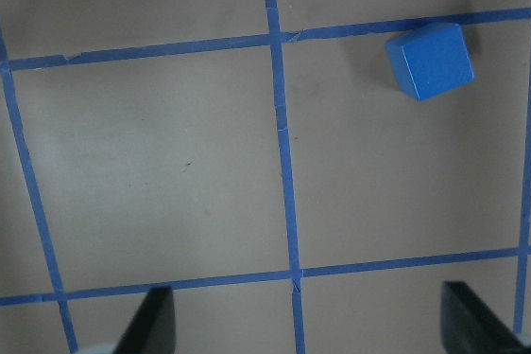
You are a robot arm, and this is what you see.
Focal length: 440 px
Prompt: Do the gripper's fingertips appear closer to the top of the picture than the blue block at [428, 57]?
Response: no

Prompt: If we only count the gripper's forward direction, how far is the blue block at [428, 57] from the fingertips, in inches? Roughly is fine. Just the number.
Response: 8

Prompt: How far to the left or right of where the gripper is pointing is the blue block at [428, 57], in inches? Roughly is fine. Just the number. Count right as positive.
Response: 4

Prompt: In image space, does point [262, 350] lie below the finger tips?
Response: yes

